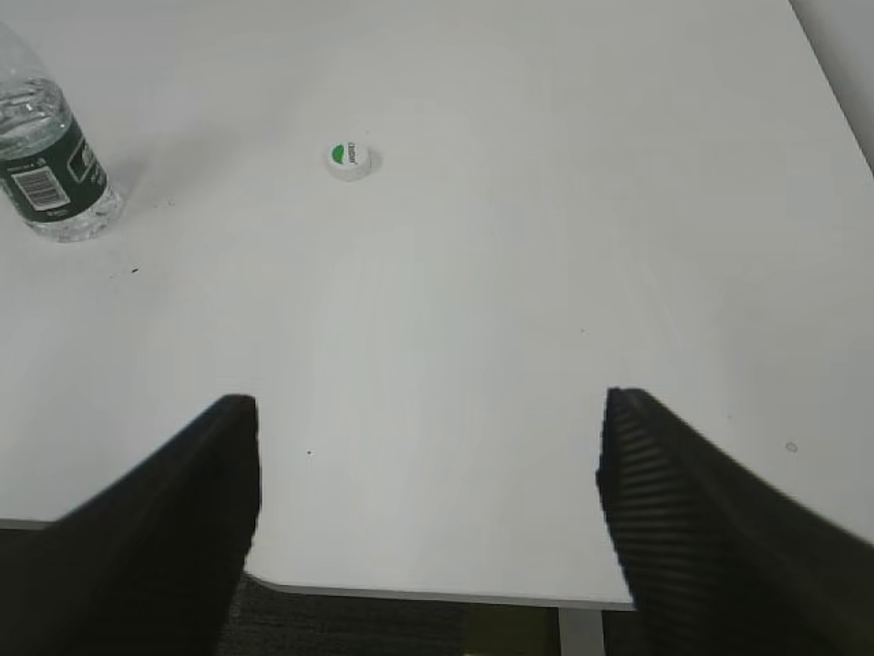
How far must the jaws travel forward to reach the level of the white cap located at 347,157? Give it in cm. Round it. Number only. 39
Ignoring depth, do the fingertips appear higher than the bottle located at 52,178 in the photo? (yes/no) No
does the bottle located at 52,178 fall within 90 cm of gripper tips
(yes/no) Yes
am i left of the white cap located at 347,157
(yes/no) No
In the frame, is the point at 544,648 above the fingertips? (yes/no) No
